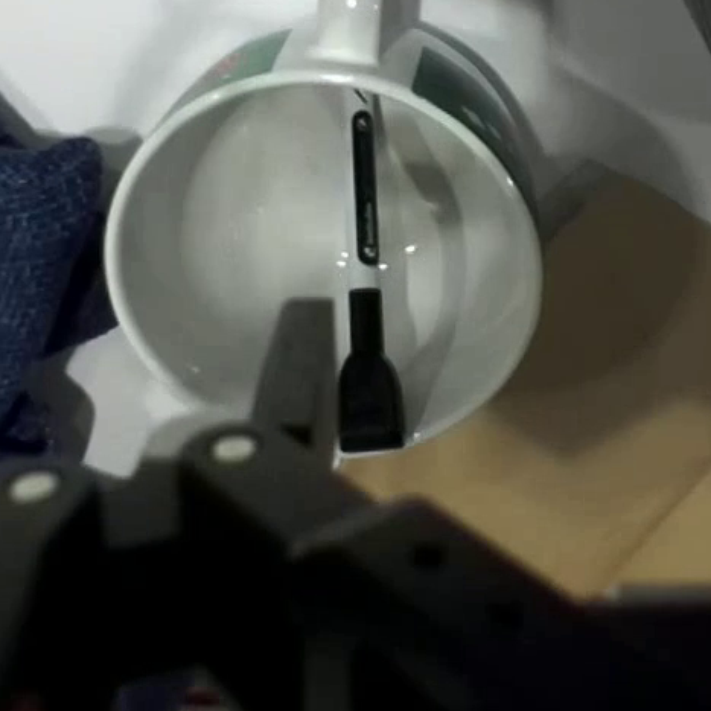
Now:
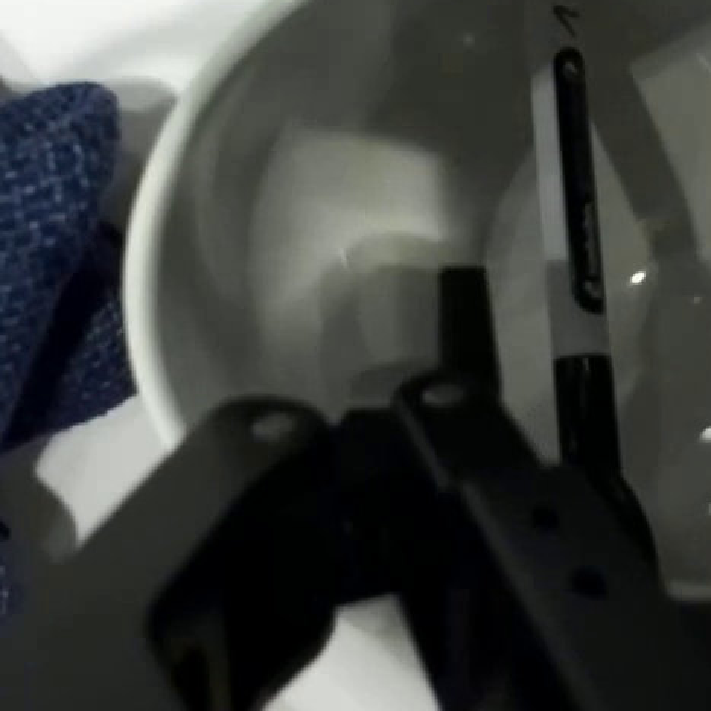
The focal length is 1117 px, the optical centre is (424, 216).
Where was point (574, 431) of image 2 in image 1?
[359, 330]
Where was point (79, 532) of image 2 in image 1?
[92, 411]
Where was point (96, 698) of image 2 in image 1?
on the gripper
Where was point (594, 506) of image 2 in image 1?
on the gripper
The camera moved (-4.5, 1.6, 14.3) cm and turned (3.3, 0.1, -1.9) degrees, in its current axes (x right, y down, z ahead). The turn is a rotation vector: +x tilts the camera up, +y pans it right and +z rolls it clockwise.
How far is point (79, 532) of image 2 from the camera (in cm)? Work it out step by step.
Same point in image 1: (92, 411)
Lens distortion: small
Without the rotation = (92, 411) rotated by (-3.3, -0.1, 1.9) degrees = (79, 467)
Disparity in y = 467 - 532 = -65 px
Pixels from centre = 467 - 216 = 251 px
Depth = (focal length · move down - pixels from centre · move ahead) / disparity = (1117 · 1.6 - 251 · 14.3) / (-65) = (1787.2 - 3589.3) / (-65) = -1802.1 / (-65) = 27.7 cm
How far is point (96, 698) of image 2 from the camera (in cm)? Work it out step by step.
Same point in image 1: it moves with the camera, so can't triangulate
Depth by eye ≈ 8.3 cm
